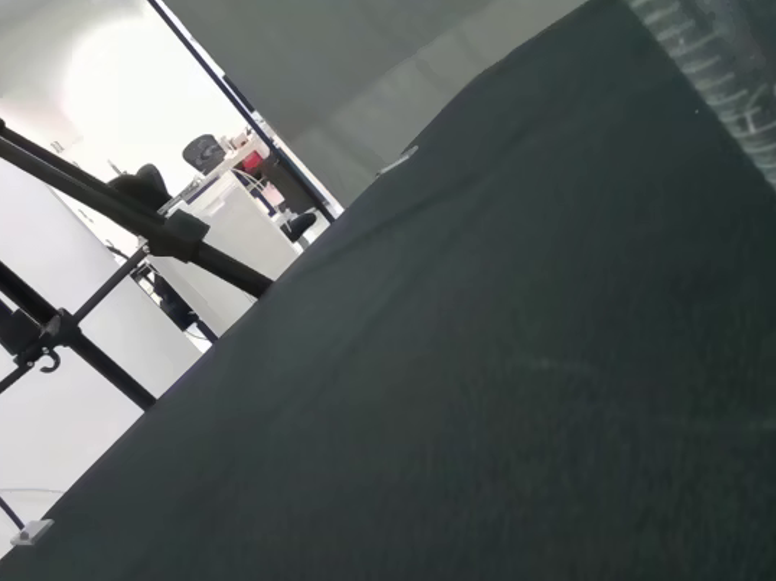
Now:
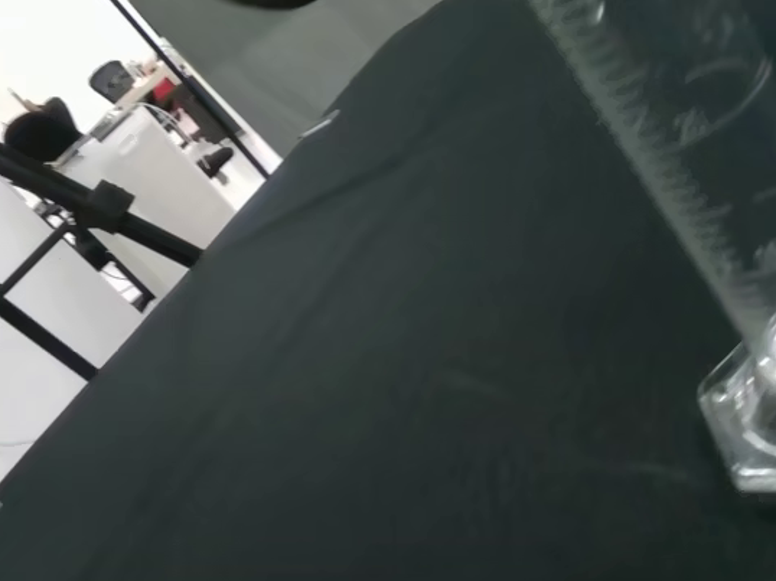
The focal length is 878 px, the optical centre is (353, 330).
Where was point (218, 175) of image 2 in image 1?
[300, 239]
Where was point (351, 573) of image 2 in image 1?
[409, 564]
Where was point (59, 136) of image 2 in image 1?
[151, 198]
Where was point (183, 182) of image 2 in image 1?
[266, 242]
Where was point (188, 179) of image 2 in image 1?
[271, 239]
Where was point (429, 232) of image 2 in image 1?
[509, 232]
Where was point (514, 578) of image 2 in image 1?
[605, 558]
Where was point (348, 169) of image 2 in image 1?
[425, 191]
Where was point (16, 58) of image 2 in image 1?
[116, 132]
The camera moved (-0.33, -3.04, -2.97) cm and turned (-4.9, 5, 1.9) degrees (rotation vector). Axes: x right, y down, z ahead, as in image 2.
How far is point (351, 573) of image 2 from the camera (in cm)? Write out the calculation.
Match in image 1: (409, 564)
Lens distortion: small
Without the rotation = (409, 564) rotated by (4.9, -5, -1.9) degrees = (338, 484)
Shift in y = 484 - 573 = -89 px
Pixels from centre = 484 - 330 = 154 px
Depth = (focal length * move down - pixels from centre * move ahead) / shift = (878 * (-3.04) - 154 * (-2.97)) / (-89) = (-2669.12 - (-457.38)) / (-89) = -2211.74 / (-89) = 24.9 cm
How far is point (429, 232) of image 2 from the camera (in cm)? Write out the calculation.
Match in image 1: (509, 232)
Lens distortion: small
Without the rotation = (509, 232) rotated by (4.9, -5, -1.9) degrees = (428, 153)
Shift in y = 153 - 232 = -79 px
Pixels from centre = 153 - 330 = -177 px
Depth = (focal length * move down - pixels from centre * move ahead) / shift = (878 * (-3.04) - (-177) * (-2.97)) / (-79) = (-2669.12 - 525.69) / (-79) = -3194.81 / (-79) = 40.4 cm
